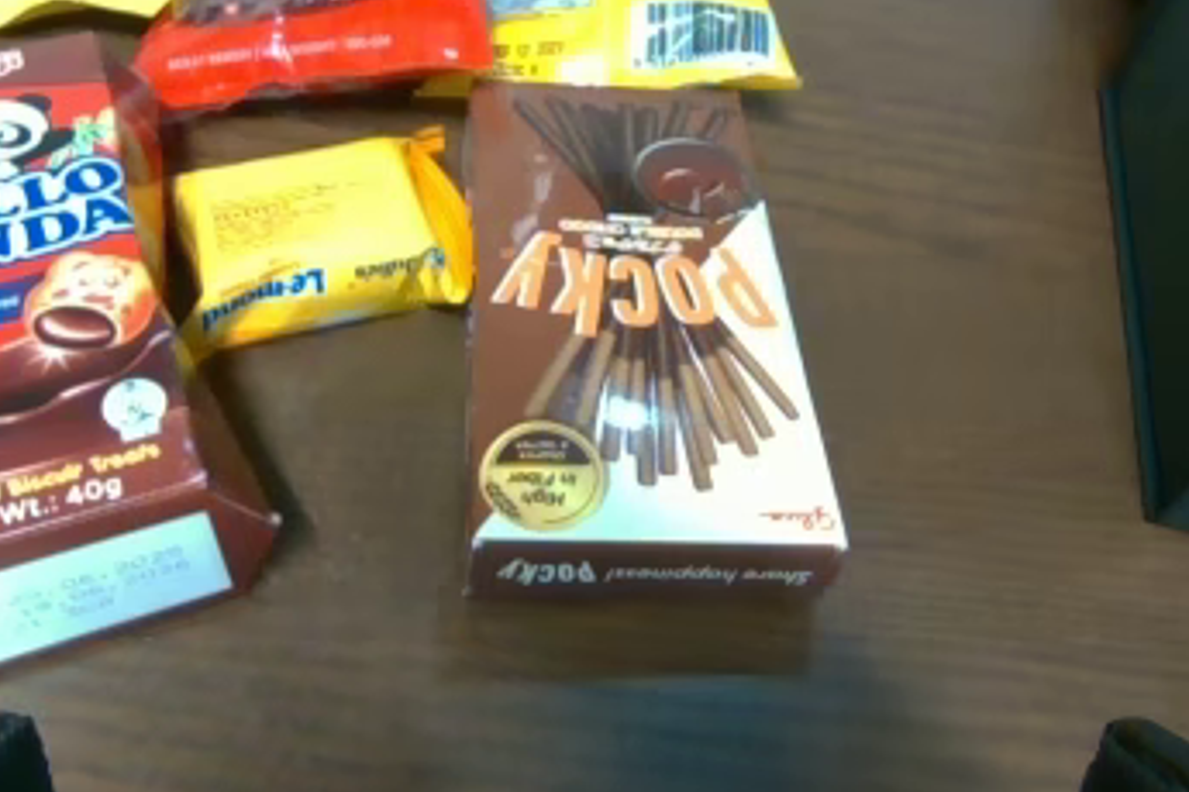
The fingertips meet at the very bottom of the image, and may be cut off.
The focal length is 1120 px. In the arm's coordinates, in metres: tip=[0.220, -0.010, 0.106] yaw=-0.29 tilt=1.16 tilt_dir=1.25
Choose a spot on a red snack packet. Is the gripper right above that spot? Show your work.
Red snack packet: at (329, 1)
Spot straight below the gripper: below the image
Offset right in the image ~ -0.057 m
Offset up in the image ~ 0.242 m
Image right, in the arm's axes = (cos(yaw), sin(yaw)) = (cos(-0.29), sin(-0.29)) = (0.958, -0.286)
Image up, in the arm's axes = (-sin(yaw), cos(yaw)) = (0.286, 0.958)
Move = offset right * image right + offset up * image up = -0.057 * (0.958, -0.286) + 0.242 * (0.286, 0.958) = (0.015, 0.248) m
Target = tip + move = (0.220, -0.010) + (0.015, 0.248) = (0.235, 0.238) m
Distance to move = sqrt(0.015**2 + 0.248**2) = 0.248 m
Lined up (within 0.02 m)? 0.248 >= 0.02, so no
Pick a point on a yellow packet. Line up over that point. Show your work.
Yellow packet: at (322, 228)
Spot straight below the gripper: below the image
Offset right in the image ~ -0.047 m
Offset up in the image ~ 0.162 m
Image right, in the arm's axes = (cos(yaw), sin(yaw)) = (cos(-0.29), sin(-0.29)) = (0.958, -0.286)
Image up, in the arm's axes = (-sin(yaw), cos(yaw)) = (0.286, 0.958)
Move = offset right * image right + offset up * image up = -0.047 * (0.958, -0.286) + 0.162 * (0.286, 0.958) = (0.001, 0.169) m
Target = tip + move = (0.220, -0.010) + (0.001, 0.169) = (0.221, 0.159) m
Distance to move = sqrt(0.001**2 + 0.169**2) = 0.169 m
Lined up before the move (within 0.02 m)? 0.169 >= 0.02, so no
